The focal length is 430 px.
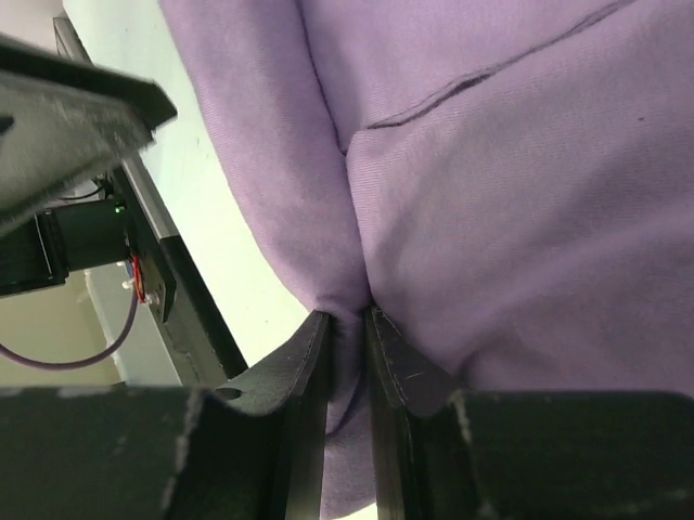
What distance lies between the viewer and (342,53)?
5.49 inches

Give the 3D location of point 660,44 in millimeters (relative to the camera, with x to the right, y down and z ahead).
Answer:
(55, -39, 74)

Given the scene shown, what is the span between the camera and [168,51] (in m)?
0.271

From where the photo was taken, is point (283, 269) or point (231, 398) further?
point (283, 269)

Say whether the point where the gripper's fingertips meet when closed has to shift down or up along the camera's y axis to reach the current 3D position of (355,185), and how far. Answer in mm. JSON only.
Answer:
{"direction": "up", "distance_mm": 42}

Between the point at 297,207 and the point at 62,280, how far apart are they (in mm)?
322

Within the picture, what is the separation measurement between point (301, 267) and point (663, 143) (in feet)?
0.340

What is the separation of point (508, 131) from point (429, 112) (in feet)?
0.078

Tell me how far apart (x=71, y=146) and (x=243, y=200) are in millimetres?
55

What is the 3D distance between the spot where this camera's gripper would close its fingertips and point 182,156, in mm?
205

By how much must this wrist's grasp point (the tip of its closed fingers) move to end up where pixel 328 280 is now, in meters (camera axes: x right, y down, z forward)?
(-0.007, -0.011, -0.007)

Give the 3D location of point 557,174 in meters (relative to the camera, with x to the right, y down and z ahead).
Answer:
(0.045, -0.019, 0.093)

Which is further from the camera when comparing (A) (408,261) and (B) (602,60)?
(A) (408,261)

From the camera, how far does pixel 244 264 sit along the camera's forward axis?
25.6 cm

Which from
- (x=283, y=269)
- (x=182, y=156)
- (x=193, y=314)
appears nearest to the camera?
(x=283, y=269)

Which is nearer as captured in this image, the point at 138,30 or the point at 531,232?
the point at 531,232

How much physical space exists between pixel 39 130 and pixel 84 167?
1.5 cm

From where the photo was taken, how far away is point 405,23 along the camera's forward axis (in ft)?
0.386

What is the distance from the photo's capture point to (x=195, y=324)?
1.153 ft

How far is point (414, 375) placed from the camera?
0.084 m

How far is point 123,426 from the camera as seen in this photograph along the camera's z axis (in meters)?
0.033

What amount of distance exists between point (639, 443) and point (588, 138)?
0.073 m

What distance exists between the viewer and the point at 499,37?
0.097 meters

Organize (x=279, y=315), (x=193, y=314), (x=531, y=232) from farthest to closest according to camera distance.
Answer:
(x=193, y=314) > (x=279, y=315) > (x=531, y=232)

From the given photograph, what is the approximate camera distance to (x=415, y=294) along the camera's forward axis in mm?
128

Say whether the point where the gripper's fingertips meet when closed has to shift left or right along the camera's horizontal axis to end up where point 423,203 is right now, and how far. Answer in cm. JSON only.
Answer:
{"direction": "right", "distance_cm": 2.2}

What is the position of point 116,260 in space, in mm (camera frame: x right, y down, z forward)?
(-232, -3, 414)
